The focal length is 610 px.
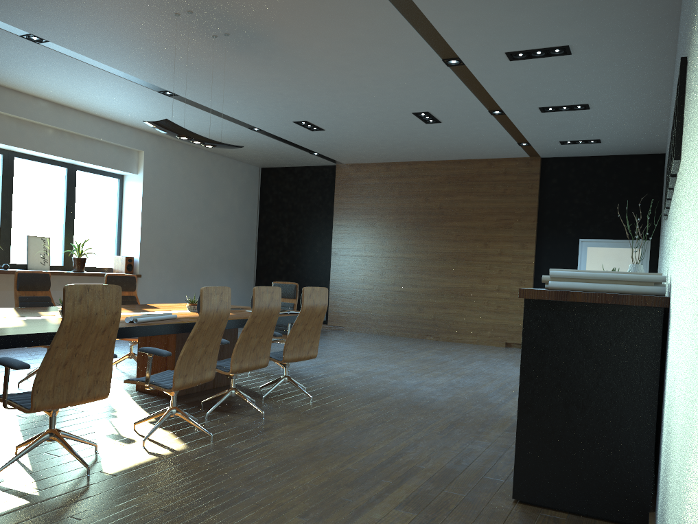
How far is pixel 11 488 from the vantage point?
10.7 ft

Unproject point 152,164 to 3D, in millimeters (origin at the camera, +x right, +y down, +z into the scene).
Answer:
(-3733, -1842, 11621)

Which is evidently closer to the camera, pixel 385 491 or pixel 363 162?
pixel 385 491

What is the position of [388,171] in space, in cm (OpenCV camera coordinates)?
(84, -194, 1315)

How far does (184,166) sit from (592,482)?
35.3 feet

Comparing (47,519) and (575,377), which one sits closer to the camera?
(47,519)

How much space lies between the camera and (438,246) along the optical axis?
41.2 feet

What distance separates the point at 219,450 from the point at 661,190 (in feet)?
31.8

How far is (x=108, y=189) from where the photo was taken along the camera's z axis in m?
11.4

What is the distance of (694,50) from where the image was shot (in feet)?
7.32

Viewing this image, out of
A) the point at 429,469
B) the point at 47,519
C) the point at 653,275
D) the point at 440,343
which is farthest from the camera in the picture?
the point at 440,343

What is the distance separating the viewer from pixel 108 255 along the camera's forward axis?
449 inches

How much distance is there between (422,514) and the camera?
10.5ft

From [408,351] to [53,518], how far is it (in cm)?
791

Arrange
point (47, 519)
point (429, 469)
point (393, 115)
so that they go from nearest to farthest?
point (47, 519) → point (429, 469) → point (393, 115)

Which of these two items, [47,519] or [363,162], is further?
[363,162]

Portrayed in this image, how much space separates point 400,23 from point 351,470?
4.25m

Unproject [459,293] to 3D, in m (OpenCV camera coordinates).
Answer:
(2.25, 0.64, 12.34)

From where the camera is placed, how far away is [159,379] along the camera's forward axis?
4.40 m

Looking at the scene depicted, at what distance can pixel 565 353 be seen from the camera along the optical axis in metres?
3.35

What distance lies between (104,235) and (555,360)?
9.81 m

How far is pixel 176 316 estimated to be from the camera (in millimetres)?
5221

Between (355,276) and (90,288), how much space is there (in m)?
10.00
